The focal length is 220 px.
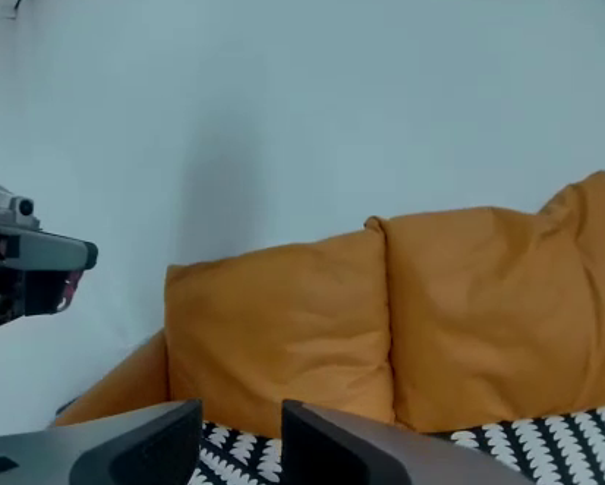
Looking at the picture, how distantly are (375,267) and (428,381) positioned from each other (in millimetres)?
198

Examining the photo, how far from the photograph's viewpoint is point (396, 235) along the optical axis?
1.213 feet

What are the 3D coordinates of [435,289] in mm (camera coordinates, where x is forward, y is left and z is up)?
(318, -200, -62)

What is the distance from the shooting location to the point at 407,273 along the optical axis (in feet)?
1.12

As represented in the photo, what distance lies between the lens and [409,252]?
13.78 inches

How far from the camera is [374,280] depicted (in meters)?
0.36

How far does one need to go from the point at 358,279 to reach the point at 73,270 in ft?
1.24

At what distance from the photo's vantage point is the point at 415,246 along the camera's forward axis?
35.0 cm

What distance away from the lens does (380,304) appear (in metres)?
0.36

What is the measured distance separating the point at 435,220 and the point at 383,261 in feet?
0.38

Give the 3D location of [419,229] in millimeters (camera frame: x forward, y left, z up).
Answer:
(361, -190, 25)

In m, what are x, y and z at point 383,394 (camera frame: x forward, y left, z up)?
(0.328, -0.151, -0.249)

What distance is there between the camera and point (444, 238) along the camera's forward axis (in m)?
0.35

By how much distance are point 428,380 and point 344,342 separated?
0.15 meters

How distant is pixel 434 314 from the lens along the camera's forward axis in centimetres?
30.8

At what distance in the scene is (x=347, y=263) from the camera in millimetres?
382
